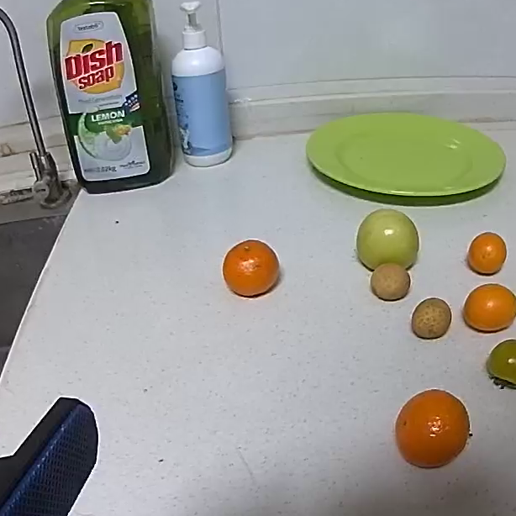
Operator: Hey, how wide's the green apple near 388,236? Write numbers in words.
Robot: forty-eight millimetres
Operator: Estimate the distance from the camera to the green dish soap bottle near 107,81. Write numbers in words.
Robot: four hundred sixty-five millimetres
